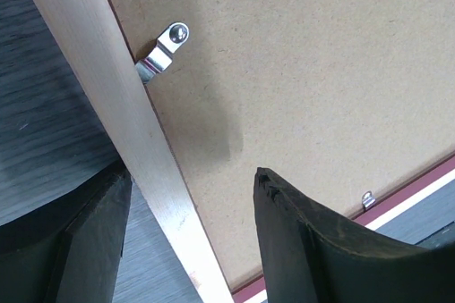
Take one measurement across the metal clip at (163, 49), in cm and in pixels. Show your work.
Real size ≈ 2.2 cm
Opposite edges: (139, 74), (187, 27)
Size in the image = √((187 − 139)² + (74 − 27)²) = 67 px
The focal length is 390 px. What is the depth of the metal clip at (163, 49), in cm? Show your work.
Distance from the camera = focal length × real size / size in the image = 390 × 2.2 / 67 = 12.8 cm
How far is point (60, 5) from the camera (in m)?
0.098
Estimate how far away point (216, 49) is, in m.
0.134
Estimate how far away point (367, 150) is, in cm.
22.0
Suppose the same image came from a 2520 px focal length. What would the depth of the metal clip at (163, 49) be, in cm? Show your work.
Distance from the camera = focal length × real size / size in the image = 2520 × 2.2 / 67 = 82.7 cm
